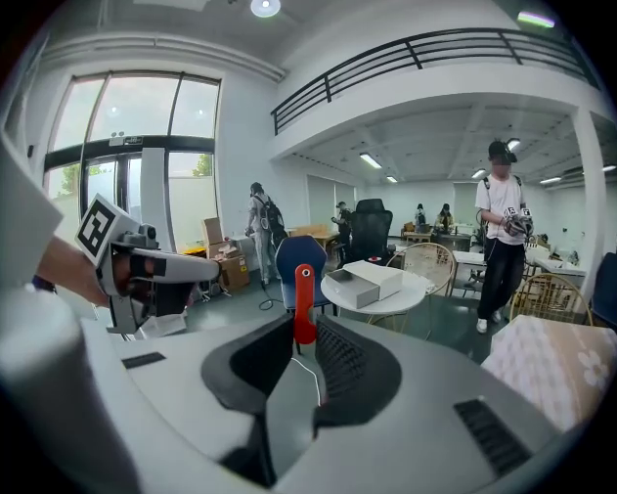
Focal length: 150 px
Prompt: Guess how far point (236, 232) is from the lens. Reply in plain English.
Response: In camera coordinates, point (236, 232) has a depth of 274.3 cm.

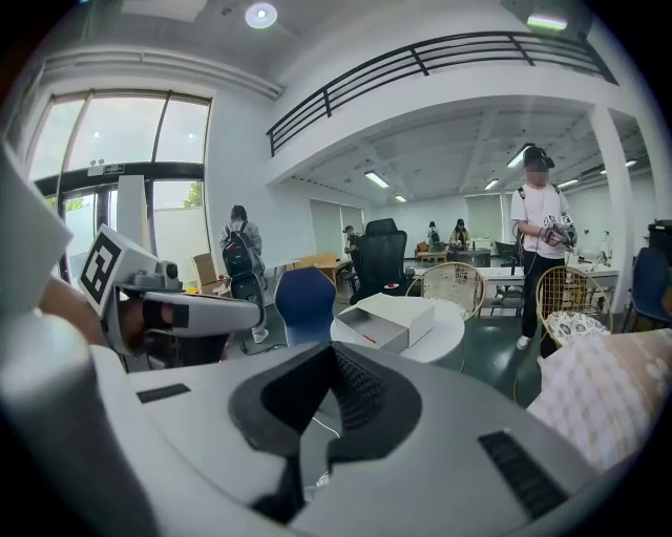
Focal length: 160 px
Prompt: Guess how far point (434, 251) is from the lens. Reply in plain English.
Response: In camera coordinates, point (434, 251) has a depth of 525.7 cm.

